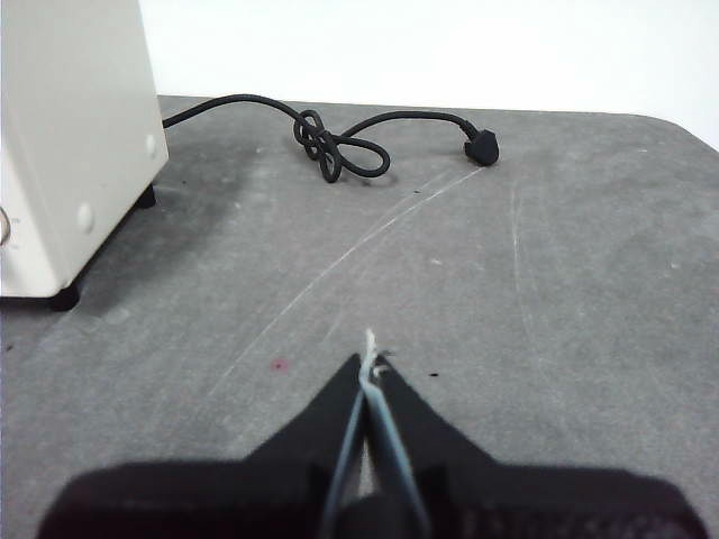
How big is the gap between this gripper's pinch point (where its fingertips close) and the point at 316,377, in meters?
0.15

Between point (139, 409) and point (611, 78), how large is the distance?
2.367 feet

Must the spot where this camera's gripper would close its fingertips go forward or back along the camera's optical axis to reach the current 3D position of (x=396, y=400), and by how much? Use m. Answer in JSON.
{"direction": "back", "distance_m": 0.034}

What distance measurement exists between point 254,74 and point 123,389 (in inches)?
22.99

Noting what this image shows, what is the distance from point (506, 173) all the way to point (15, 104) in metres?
0.44

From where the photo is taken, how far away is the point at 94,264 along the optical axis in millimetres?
364

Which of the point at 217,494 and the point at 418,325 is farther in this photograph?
the point at 418,325

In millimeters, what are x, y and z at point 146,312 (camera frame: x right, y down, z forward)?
(-140, 28, 321)

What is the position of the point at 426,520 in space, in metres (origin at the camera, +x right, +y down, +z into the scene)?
(0.008, 0.034, 0.068)

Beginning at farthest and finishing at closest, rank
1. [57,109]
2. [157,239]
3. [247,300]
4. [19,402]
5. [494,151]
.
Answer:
[494,151]
[157,239]
[247,300]
[57,109]
[19,402]

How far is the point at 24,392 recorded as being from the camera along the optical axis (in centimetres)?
26.2

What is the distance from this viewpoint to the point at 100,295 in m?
0.33

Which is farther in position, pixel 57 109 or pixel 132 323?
pixel 132 323

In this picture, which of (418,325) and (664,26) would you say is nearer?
(418,325)

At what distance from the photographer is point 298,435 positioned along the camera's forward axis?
0.09m

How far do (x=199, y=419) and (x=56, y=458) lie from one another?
0.06 metres

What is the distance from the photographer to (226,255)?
38.2cm

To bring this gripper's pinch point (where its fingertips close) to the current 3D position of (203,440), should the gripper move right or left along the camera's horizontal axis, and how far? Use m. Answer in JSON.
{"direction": "left", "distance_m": 0.078}

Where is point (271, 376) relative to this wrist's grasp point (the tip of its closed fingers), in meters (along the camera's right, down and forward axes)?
(-0.053, 0.034, 0.145)

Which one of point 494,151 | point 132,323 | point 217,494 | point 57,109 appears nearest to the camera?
point 217,494

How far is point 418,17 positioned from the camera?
0.68m

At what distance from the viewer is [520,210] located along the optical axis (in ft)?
1.53

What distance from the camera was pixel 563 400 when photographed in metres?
0.27

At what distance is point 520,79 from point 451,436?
72.8cm

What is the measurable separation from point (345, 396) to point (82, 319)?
27.2 cm

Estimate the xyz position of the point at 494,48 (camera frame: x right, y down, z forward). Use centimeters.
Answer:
(17.3, -30.1, 69.8)

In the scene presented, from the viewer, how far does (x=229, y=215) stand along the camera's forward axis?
0.44 meters
